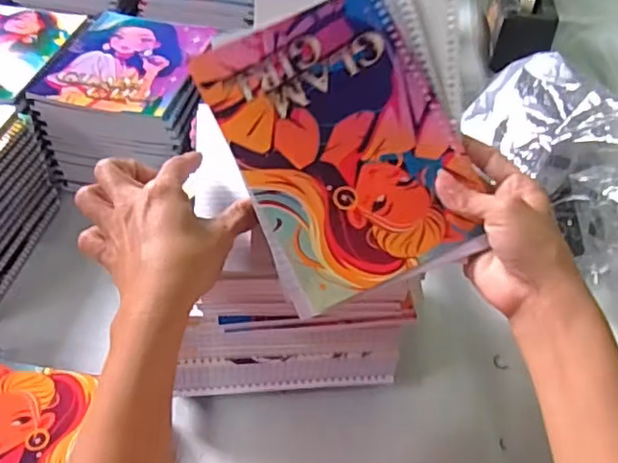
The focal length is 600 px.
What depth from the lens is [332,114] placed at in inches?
16.59

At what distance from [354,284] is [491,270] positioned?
3.54 inches

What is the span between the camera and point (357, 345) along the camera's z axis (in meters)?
0.485

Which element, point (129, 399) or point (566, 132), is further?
point (566, 132)

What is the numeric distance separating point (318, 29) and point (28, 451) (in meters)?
0.370

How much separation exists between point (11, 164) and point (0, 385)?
0.231 meters

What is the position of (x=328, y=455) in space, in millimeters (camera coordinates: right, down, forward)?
(16, 185, 485)

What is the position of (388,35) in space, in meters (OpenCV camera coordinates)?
(0.056, -0.136, 0.433)

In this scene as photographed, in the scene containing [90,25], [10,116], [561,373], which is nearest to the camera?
[561,373]

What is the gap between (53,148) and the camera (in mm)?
661

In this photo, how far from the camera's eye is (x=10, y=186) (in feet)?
1.953

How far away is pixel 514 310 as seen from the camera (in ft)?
1.215

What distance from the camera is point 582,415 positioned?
325 millimetres

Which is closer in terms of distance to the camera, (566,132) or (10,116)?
(566,132)

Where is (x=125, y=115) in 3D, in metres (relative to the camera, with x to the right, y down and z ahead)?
(-0.189, -0.119, 0.632)

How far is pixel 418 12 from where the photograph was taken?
43.9 cm

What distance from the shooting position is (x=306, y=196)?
0.401 metres

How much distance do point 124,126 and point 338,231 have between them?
1.107ft

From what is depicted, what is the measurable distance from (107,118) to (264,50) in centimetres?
27.1

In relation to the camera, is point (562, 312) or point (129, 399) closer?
point (129, 399)

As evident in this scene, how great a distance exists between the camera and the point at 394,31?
433 millimetres

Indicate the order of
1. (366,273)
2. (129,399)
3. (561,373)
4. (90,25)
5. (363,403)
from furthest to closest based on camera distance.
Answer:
(90,25) → (363,403) → (366,273) → (561,373) → (129,399)

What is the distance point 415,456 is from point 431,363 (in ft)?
0.299
